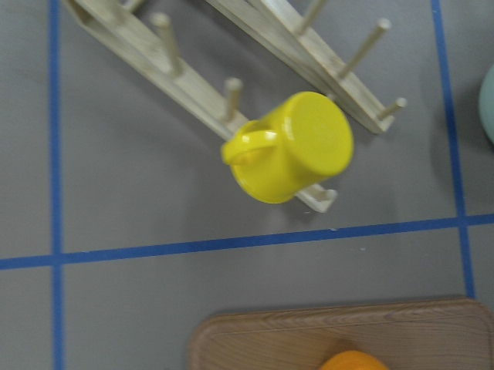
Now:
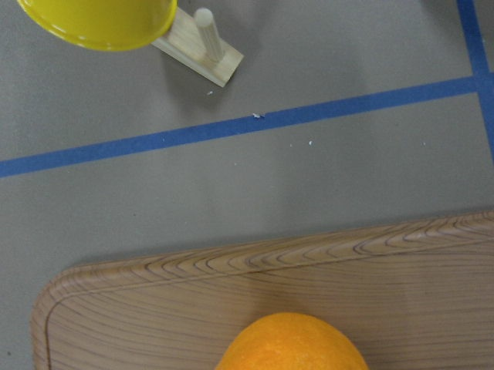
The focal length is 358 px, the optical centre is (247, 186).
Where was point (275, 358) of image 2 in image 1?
out of view
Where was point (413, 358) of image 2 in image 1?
out of view
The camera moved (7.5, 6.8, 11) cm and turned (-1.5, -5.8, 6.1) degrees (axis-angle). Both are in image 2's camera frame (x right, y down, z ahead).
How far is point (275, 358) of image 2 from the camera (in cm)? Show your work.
Match in image 1: out of view, so can't triangulate
Depth ~ 14.5 cm
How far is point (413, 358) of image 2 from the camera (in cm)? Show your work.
Match in image 1: out of view, so can't triangulate
Depth ~ 19.2 cm
